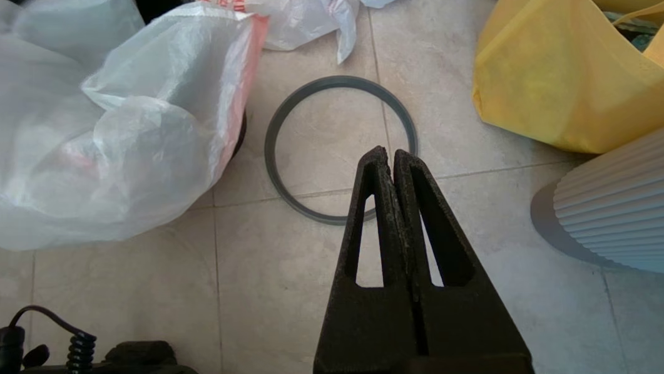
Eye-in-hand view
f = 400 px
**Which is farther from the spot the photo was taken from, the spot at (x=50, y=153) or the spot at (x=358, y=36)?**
The spot at (x=358, y=36).

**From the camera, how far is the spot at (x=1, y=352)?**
42.6 cm.

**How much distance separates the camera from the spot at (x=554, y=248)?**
62.2 cm.

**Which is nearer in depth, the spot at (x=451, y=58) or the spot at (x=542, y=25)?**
The spot at (x=542, y=25).

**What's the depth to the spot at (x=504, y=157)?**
65.5 cm.

